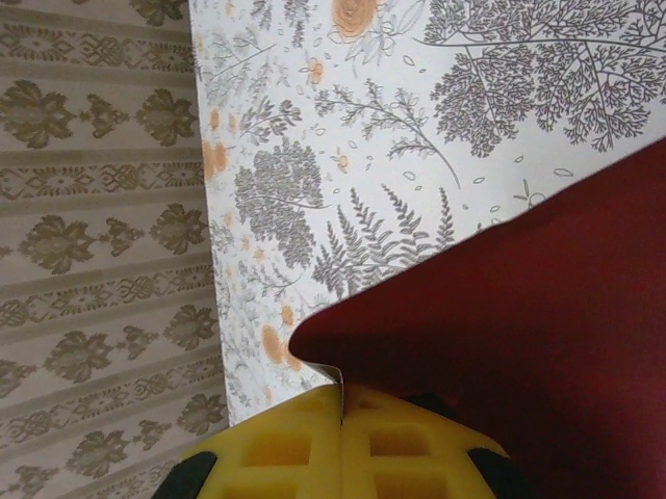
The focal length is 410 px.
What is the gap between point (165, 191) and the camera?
0.52 m

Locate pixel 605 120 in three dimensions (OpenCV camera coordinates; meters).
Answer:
(0.098, -0.047, 0.146)

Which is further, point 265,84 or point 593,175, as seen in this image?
point 265,84

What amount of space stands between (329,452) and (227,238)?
41.3cm

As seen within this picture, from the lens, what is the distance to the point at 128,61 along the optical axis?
47.3 cm

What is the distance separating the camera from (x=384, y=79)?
8.96 inches

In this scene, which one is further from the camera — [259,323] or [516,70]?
[259,323]

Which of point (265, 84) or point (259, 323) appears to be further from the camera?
point (259, 323)

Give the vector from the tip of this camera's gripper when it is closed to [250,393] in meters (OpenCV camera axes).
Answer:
(-0.103, 0.135, 0.386)

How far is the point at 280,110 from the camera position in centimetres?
32.1

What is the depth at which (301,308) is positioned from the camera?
34.7 centimetres

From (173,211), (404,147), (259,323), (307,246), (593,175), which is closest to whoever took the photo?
(593,175)

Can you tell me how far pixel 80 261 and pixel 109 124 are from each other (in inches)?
6.53

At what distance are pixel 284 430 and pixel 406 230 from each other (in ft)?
0.58

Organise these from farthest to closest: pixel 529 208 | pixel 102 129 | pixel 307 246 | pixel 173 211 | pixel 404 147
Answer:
pixel 173 211, pixel 102 129, pixel 307 246, pixel 404 147, pixel 529 208

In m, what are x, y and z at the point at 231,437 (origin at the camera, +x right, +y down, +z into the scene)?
(-0.017, 0.031, 0.067)

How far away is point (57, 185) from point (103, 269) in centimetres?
11.0

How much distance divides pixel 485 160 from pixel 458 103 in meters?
0.03

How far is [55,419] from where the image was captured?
0.49 meters

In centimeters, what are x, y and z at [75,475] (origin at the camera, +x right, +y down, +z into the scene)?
(-33.5, 29.1, 51.6)

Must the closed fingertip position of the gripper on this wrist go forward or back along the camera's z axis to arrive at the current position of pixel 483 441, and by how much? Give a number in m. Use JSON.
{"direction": "back", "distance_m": 0.029}

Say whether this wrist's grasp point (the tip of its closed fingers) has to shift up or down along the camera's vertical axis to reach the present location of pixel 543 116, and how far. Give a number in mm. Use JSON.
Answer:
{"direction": "up", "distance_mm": 89}

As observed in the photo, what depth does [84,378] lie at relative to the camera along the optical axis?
0.50 m

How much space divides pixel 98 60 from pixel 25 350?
1.121 ft

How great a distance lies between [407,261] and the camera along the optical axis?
238mm

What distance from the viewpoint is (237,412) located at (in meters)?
0.53

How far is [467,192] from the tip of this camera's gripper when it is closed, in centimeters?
13.7
